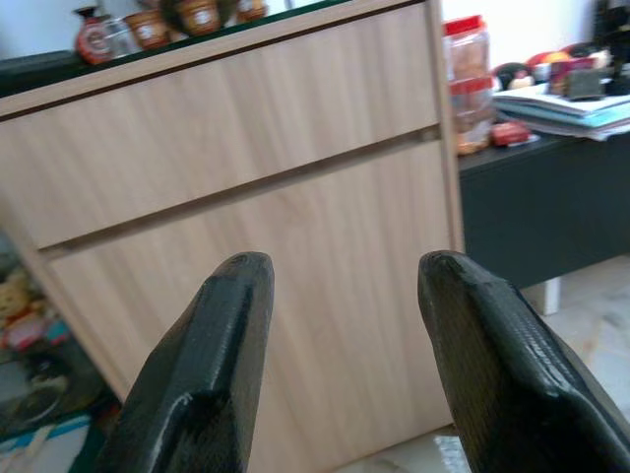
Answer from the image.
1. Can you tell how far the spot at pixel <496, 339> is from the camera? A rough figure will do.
Maybe 0.06 meters.
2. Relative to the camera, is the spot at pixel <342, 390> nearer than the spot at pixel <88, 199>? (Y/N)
N
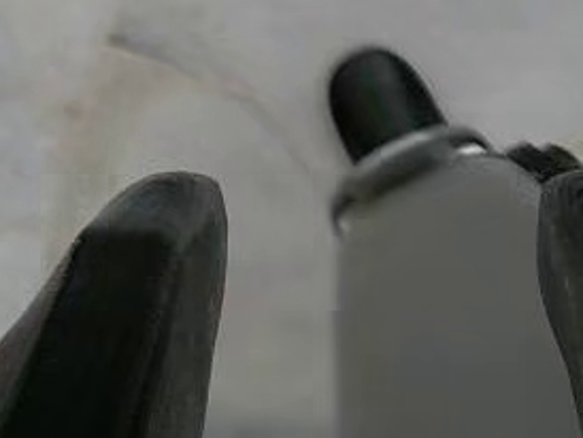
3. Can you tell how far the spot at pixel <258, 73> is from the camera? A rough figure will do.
Maybe 0.63 meters.
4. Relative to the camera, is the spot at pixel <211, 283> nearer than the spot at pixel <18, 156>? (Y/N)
Y
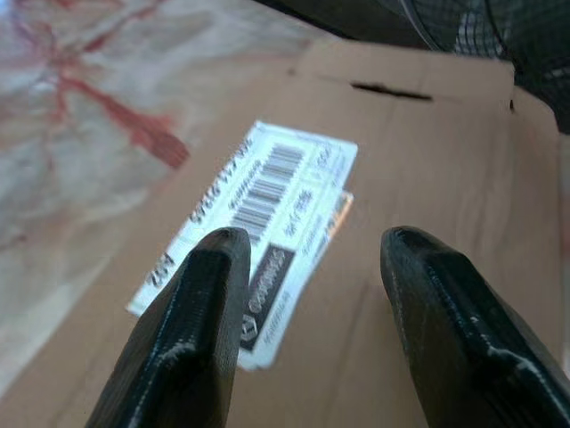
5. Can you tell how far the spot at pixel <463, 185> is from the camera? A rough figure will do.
Maybe 0.14 meters.
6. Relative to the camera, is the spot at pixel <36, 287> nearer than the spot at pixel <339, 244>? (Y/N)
N
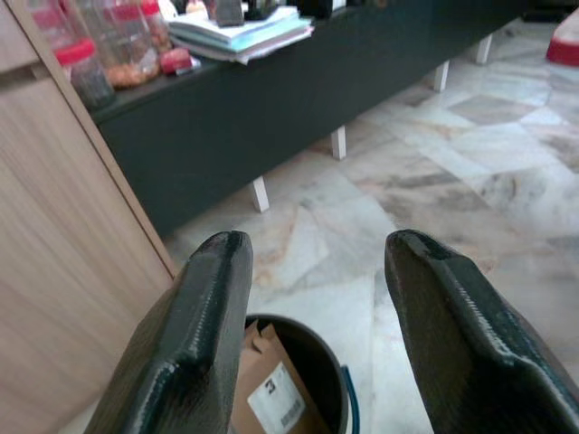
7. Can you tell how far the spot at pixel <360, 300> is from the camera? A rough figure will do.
Maybe 0.97 meters.
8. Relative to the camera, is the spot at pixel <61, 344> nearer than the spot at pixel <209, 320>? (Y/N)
N
